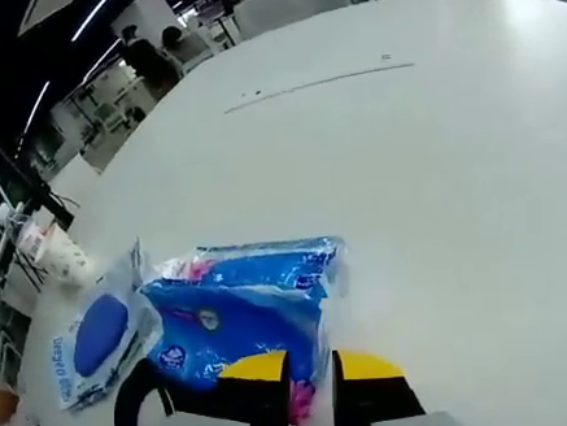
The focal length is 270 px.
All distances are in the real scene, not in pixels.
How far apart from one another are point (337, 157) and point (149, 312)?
0.658 ft

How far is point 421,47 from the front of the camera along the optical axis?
0.987 feet

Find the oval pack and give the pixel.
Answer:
[103, 335]

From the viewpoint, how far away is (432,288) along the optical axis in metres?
0.124

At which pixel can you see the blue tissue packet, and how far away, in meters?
(244, 301), 0.127 meters

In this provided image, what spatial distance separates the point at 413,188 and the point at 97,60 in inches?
215.78

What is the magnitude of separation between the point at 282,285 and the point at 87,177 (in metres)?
2.158

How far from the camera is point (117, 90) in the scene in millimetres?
3761

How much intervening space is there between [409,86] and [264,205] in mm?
198

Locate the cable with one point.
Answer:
(135, 399)

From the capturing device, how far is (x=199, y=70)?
0.862m

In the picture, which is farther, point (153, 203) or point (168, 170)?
point (168, 170)

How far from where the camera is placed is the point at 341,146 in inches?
8.99

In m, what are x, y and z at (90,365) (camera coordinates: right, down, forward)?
(-0.198, 0.147, 0.191)

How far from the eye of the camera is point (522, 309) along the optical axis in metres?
0.091

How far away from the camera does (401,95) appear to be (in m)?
0.242

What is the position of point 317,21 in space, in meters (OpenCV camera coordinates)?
(0.085, -0.556, 0.649)

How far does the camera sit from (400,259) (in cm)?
14.4

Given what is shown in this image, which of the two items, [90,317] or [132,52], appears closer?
[90,317]

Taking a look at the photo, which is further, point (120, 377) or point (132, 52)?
point (132, 52)
